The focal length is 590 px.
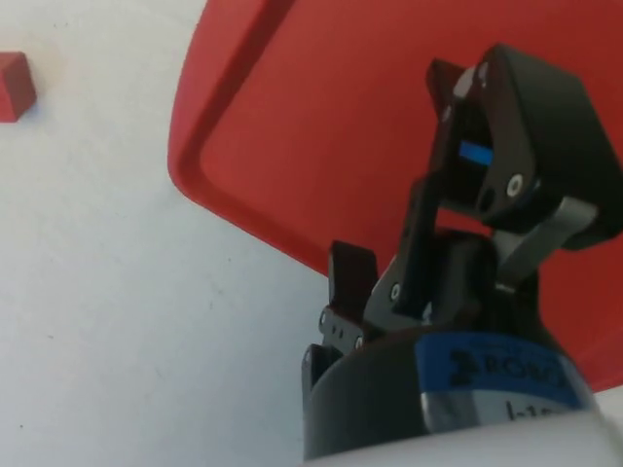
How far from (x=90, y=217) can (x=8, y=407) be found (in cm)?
21.2

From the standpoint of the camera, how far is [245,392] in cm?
47.8

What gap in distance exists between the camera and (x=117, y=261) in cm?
40.2

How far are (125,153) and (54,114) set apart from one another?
43 millimetres

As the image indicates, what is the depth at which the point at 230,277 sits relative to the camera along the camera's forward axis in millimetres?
410

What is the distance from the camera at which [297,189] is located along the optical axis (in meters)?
0.37

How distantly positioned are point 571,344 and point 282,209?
0.788 feet

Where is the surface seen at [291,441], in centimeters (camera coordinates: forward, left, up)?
(51.3, 1.9, -17.0)

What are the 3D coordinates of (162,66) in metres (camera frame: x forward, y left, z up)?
(0.324, 0.082, 0.097)

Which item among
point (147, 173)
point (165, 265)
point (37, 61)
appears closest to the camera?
point (37, 61)

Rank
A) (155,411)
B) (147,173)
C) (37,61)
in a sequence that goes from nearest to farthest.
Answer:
1. (37,61)
2. (147,173)
3. (155,411)

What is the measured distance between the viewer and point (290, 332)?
44.0 cm

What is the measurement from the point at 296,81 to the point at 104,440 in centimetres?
36.0

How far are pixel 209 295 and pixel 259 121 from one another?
14.0 cm

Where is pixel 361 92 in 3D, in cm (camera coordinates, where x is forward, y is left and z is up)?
(33.0, -2.7, 8.4)

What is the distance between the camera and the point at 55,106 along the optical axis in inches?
13.33

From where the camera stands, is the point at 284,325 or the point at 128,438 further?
the point at 128,438

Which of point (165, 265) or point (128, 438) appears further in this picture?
point (128, 438)

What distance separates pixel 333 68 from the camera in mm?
322

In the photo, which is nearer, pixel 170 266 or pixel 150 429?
pixel 170 266

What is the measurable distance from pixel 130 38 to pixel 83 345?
0.24m

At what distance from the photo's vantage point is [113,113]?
0.34 meters

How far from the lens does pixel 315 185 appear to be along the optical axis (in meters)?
0.36
